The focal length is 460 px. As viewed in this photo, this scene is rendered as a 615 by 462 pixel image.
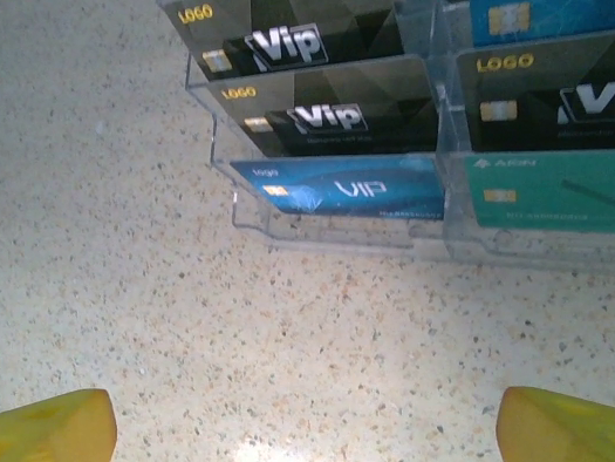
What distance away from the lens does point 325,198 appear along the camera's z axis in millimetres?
209

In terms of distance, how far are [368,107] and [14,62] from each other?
37.4cm

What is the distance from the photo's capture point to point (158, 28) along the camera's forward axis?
1.038 ft

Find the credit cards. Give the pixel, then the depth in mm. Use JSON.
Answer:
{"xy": [326, 120], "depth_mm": 183}

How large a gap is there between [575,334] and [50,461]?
0.177 m

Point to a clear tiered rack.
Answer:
(332, 231)

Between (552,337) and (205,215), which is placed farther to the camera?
(205,215)

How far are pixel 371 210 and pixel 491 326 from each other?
71mm

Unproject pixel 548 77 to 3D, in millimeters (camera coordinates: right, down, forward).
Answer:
(71, -45, 136)

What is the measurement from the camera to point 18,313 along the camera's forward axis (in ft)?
1.097

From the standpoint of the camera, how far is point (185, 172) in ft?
0.921

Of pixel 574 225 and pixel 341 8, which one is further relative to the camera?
pixel 574 225

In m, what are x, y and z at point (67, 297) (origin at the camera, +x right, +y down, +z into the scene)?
(-0.166, 0.046, 0.312)

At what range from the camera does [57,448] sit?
7.3 cm

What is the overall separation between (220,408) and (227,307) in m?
0.053

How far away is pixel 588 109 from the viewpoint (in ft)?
0.467

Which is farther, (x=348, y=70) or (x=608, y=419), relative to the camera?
(x=348, y=70)

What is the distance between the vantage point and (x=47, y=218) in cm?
33.7

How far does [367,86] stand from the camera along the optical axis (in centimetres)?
16.1
